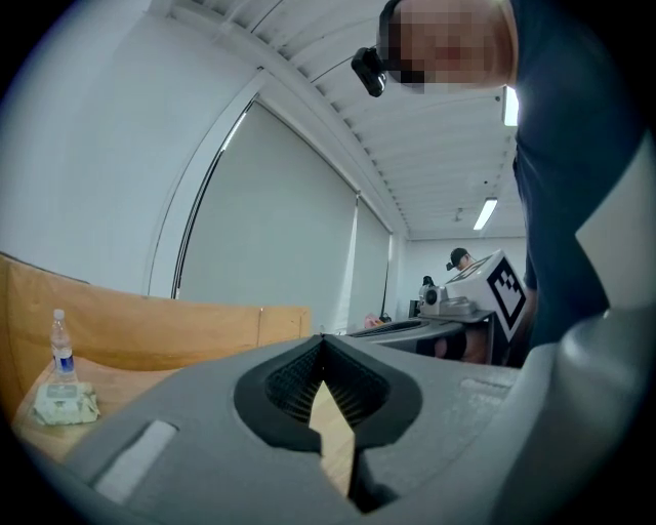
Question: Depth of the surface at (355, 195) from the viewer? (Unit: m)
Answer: approximately 2.197 m

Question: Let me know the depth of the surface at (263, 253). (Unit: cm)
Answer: approximately 106.7 cm

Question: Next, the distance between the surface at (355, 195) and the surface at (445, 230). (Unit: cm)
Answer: approximately 308.5 cm

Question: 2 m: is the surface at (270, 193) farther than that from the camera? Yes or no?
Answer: no

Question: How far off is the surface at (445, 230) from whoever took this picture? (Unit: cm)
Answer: approximately 355.1 cm

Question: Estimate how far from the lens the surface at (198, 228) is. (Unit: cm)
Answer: approximately 70.6 cm

